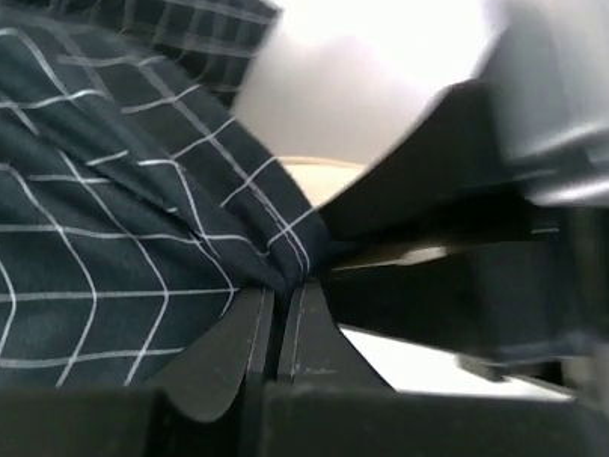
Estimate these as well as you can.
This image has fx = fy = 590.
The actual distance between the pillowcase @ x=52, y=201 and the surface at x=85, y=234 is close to 0.011 metres.
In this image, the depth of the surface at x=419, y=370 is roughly 0.332 metres.
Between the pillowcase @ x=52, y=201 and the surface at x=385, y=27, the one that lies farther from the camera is the surface at x=385, y=27.
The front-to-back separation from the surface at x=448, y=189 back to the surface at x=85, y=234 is 0.023 metres.
